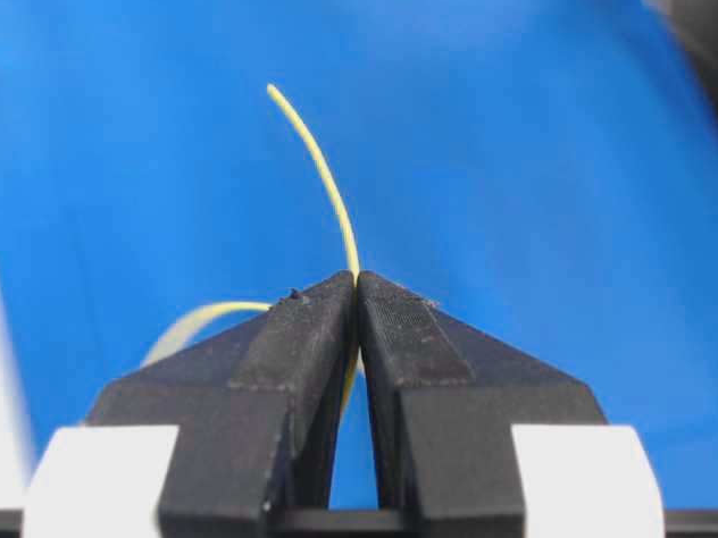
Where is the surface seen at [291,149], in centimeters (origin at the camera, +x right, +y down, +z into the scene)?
(-2.8, -4.9, 29.6)

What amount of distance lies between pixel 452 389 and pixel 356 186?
0.23 meters

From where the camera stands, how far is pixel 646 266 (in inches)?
12.34

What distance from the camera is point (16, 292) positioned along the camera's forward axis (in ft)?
0.85

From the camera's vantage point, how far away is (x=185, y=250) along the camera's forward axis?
10.91 inches

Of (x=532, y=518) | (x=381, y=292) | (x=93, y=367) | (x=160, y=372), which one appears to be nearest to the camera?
(x=532, y=518)

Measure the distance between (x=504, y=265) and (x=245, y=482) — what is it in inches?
9.86

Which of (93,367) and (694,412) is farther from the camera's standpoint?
(694,412)

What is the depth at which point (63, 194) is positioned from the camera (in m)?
0.27

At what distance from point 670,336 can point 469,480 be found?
0.882 feet

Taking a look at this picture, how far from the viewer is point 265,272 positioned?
281mm

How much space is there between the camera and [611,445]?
6.9 centimetres

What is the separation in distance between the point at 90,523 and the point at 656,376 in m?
0.28

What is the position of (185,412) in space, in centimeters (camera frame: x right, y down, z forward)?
(-1.8, 1.5, 7.3)

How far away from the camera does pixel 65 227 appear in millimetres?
270

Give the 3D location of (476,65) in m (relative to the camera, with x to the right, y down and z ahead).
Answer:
(0.052, -0.090, 0.318)

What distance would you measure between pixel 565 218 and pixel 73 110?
0.681ft

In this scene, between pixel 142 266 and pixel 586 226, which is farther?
pixel 586 226

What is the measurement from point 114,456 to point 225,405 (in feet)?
0.04

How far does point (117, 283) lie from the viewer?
27.0 cm

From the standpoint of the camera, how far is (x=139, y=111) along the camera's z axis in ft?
0.94

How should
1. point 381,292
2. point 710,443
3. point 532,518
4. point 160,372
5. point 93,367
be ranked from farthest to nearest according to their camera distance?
point 710,443 → point 93,367 → point 381,292 → point 160,372 → point 532,518
